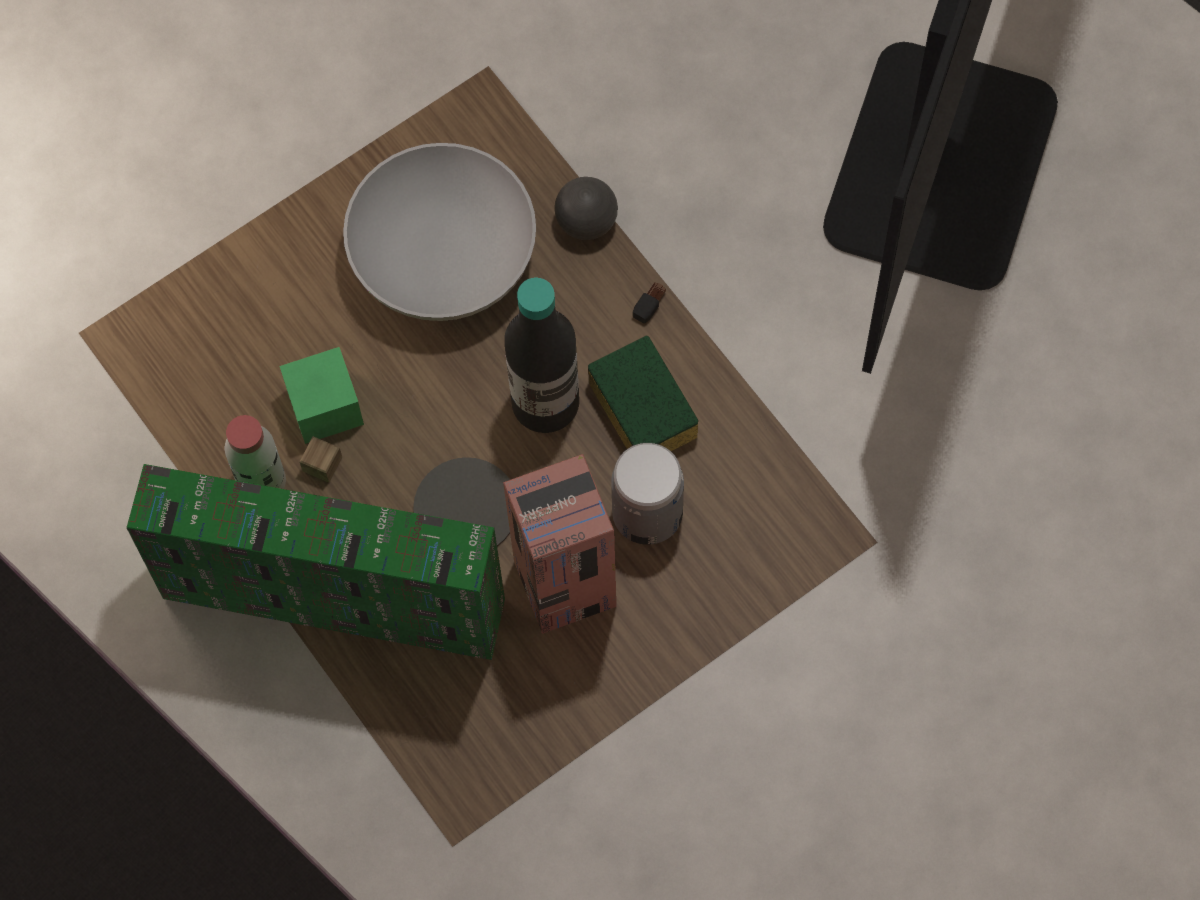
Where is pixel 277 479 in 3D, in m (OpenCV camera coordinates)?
(-0.278, 0.025, 2.455)

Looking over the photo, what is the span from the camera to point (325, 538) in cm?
227.1

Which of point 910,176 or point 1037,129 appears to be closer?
point 910,176

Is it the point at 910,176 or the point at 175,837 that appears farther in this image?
the point at 175,837

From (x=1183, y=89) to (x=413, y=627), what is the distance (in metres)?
0.873

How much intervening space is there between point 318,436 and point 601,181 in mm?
339

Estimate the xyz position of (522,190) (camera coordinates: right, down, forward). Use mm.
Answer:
(-69, -230, 2523)

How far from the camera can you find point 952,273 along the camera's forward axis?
99.98 inches

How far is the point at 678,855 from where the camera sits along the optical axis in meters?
2.365

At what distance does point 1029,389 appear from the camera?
2.509 metres

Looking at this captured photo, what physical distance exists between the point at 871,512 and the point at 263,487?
53.9 centimetres

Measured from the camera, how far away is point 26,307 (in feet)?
8.375

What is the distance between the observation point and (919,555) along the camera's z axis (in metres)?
2.456

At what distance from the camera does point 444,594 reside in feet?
7.468

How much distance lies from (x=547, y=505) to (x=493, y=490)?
219mm

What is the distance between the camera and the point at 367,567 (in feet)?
7.420

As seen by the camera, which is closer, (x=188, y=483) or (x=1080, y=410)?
(x=188, y=483)
